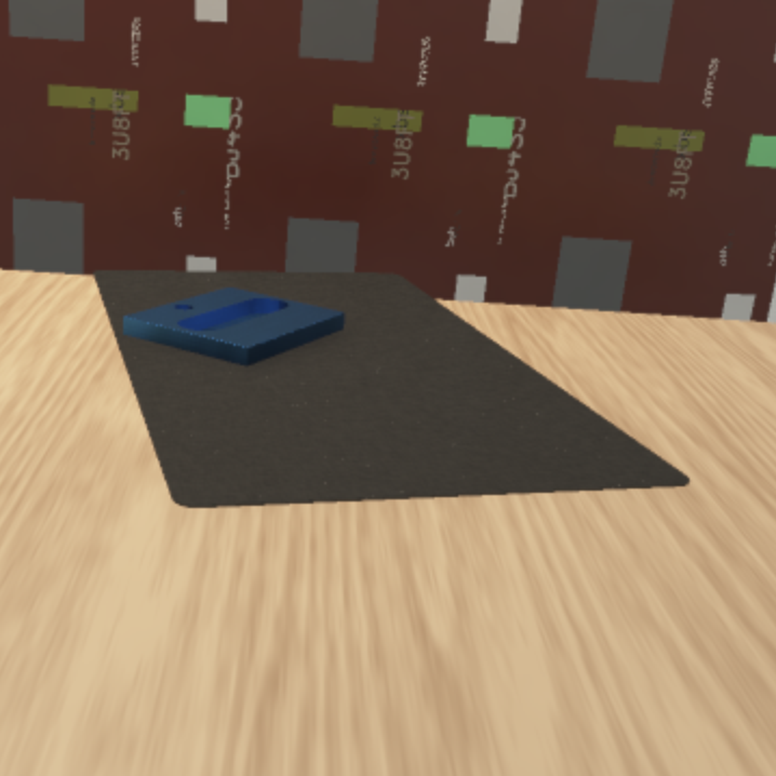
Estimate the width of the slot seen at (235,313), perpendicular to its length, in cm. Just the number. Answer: 4.6
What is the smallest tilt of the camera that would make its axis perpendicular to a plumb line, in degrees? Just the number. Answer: 18
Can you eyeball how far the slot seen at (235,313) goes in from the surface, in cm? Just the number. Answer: 1.7
